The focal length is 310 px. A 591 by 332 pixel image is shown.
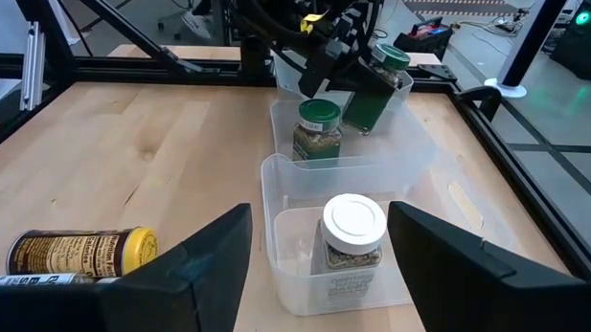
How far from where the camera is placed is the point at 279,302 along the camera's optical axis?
28.5 centimetres

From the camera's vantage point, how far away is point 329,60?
0.301 meters

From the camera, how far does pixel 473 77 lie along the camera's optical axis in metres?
2.797

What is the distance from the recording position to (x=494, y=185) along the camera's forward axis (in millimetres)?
407

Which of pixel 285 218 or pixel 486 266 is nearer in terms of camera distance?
pixel 486 266

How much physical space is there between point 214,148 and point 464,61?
3316 mm

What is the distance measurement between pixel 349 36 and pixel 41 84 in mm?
536

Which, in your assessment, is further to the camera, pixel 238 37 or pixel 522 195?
pixel 238 37

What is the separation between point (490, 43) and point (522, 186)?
387.6 centimetres

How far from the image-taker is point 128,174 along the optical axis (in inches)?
16.08

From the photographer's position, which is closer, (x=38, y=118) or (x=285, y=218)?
(x=285, y=218)

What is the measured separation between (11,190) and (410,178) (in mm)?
493

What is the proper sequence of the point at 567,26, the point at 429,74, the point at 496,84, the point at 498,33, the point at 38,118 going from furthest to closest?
the point at 498,33 → the point at 567,26 → the point at 496,84 → the point at 429,74 → the point at 38,118

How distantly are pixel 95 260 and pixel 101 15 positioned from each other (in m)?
0.463

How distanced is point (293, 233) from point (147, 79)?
1.475 feet

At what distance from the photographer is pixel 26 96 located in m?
0.514

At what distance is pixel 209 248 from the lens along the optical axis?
0.071 metres

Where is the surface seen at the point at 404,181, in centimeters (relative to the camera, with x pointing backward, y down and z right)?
(-37.7, 1.9, 13.3)

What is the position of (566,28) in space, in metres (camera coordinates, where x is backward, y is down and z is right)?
(-3.060, -1.376, 2.702)

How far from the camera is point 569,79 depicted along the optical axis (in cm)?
283.3

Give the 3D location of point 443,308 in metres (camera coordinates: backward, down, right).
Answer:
(-0.076, 0.035, 0.036)

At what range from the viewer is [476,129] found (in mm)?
494

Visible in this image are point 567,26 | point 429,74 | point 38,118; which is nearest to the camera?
point 38,118
